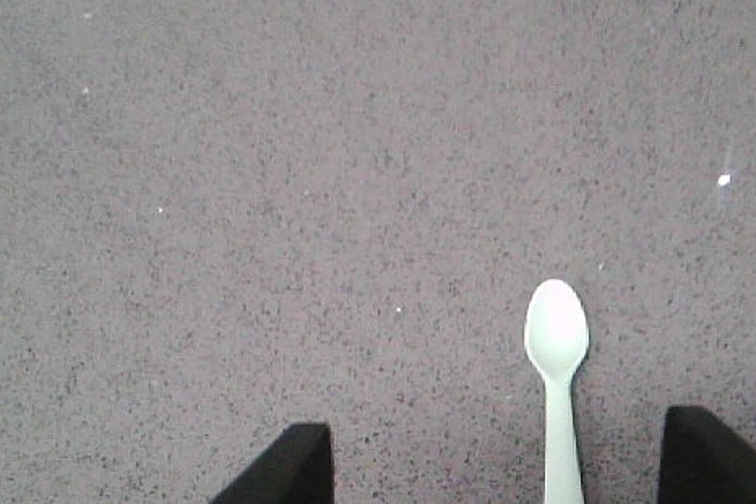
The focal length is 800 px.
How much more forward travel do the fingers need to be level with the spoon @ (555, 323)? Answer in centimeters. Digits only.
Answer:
27.4
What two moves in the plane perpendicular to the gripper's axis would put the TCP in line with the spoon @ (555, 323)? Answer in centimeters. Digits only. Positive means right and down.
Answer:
(3.6, 10.8)
